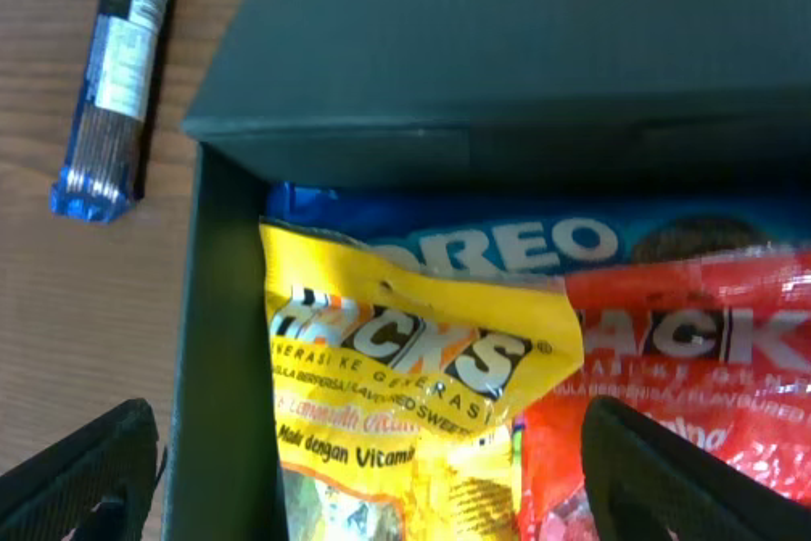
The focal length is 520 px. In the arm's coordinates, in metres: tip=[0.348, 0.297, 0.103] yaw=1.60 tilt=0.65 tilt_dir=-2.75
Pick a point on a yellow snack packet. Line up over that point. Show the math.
Yellow snack packet: pixel (415, 356)
Going straight down, the gripper lands at: (408, 407)
Gap right in the image ≈ 0.002 m
Gap up in the image ≈ 0.013 m
Image right, in the arm's axes = (cos(yaw), sin(yaw)) = (cos(1.60), sin(1.60)) = (-0.029, 1.000)
Image up, in the arm's axes = (-sin(yaw), cos(yaw)) = (-1.000, -0.029)
Move = gap right × image right + gap up × image up = 0.002 × (-0.029, 1.000) + 0.013 × (-1.000, -0.029) = (-0.013, 0.002) m
New position = tip + move = (0.348, 0.297) + (-0.013, 0.002) = (0.335, 0.299) m
Distance to move = √((-0.013)² + 0.002²) = 0.013 m
Lined up to begin with (within 0.02 m)? 0.013 < 0.02, so yes
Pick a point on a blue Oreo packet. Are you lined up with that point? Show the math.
Blue Oreo packet: pixel (483, 235)
Going straight down, the gripper lands at: (408, 407)
Gap right in the image ≈ 0.021 m
Gap up in the image ≈ 0.049 m
Image right, in the arm's axes = (cos(yaw), sin(yaw)) = (cos(1.60), sin(1.60)) = (-0.029, 1.000)
Image up, in the arm's axes = (-sin(yaw), cos(yaw)) = (-1.000, -0.029)
Move = gap right × image right + gap up × image up = 0.021 × (-0.029, 1.000) + 0.049 × (-1.000, -0.029) = (-0.050, 0.020) m
New position = tip + move = (0.348, 0.297) + (-0.050, 0.020) = (0.298, 0.317) m
Distance to move = √((-0.050)² + 0.020²) = 0.054 m
Lined up (within 0.02 m)? 0.054 ≥ 0.02, so no
